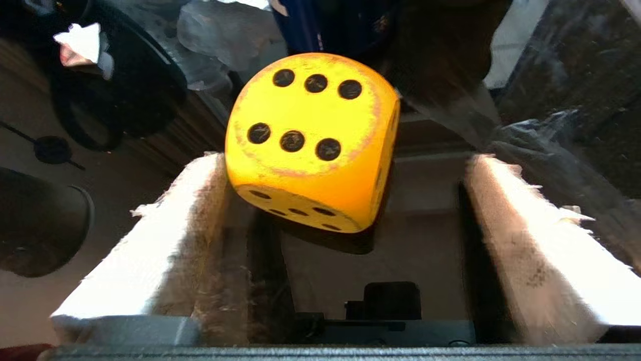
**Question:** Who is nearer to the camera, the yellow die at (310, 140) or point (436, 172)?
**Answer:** The yellow die at (310, 140).

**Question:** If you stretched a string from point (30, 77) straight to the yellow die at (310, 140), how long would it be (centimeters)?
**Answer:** About 22.9 centimeters.

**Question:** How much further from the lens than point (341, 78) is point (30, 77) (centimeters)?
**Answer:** About 10.6 centimeters.

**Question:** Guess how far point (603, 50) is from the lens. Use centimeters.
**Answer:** About 14.4 centimeters.

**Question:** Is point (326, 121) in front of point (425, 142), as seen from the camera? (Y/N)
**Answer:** Y.

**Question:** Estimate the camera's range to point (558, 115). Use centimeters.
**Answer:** About 13.9 centimeters.

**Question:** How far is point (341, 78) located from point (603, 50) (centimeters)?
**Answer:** About 13.0 centimeters.

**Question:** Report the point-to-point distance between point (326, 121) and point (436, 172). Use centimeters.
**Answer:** About 6.2 centimeters.

